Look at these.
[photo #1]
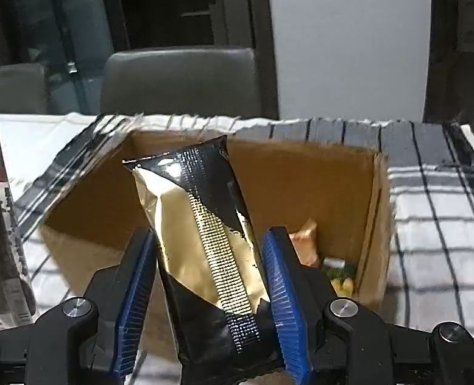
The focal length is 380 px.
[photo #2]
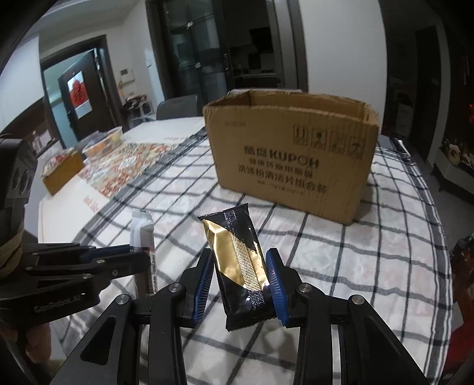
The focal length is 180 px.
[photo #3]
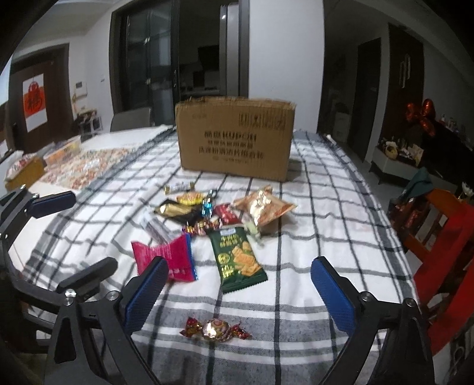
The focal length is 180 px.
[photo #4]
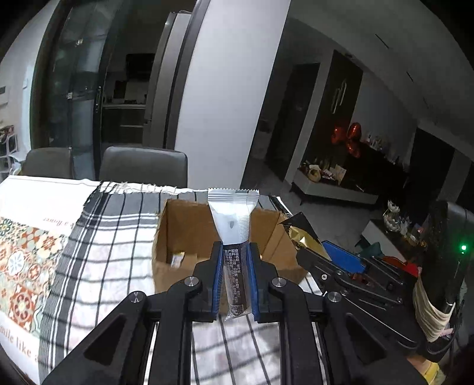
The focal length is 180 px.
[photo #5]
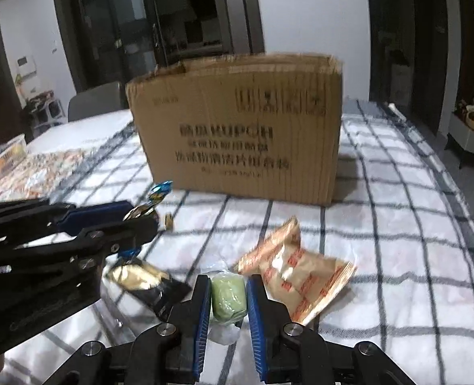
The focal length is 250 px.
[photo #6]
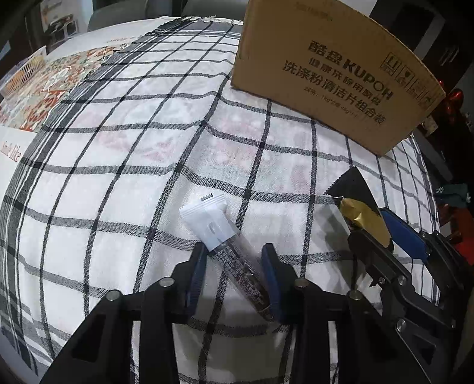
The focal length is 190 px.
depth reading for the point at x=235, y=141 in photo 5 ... 255 millimetres
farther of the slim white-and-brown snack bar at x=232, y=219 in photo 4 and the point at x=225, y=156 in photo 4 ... The point at x=225, y=156 in photo 4
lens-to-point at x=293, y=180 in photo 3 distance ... 376 millimetres
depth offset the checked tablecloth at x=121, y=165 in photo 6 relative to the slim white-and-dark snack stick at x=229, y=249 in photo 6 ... 28 millimetres
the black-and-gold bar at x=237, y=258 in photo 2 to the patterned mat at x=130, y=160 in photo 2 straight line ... 615 millimetres
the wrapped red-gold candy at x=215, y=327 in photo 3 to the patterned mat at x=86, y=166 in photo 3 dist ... 703 millimetres
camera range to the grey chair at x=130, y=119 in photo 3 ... 870 millimetres
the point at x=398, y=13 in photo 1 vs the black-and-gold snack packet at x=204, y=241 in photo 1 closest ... The black-and-gold snack packet at x=204, y=241 in photo 1
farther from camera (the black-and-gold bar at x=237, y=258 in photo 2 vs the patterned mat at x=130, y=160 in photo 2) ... The patterned mat
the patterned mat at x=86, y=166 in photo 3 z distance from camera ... 493 millimetres
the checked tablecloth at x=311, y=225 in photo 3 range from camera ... 266 millimetres
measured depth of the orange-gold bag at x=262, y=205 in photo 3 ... 253 millimetres
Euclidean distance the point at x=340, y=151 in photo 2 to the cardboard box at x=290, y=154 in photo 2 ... 62 millimetres
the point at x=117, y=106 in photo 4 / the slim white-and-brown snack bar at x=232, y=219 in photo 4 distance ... 3507 millimetres
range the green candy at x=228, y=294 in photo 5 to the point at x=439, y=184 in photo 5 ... 354 millimetres
